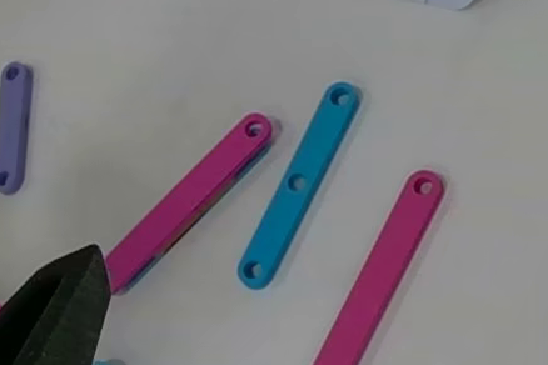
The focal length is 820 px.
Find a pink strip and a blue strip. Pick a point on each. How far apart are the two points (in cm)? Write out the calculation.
Pink strip: pixel (416, 209), depth: about 39.9 cm
Blue strip: pixel (337, 109), depth: about 42.7 cm
Gap across the image: about 6.8 cm
Depth gap = 42.7 - 39.9 = 2.8 cm
Distance = sqrt(gap across the image^2 + depth gap^2) = sqrt(6.8^2 + 2.8^2) = 7.4 cm
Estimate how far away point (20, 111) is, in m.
0.499
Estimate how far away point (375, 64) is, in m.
0.436
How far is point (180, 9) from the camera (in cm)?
48.9
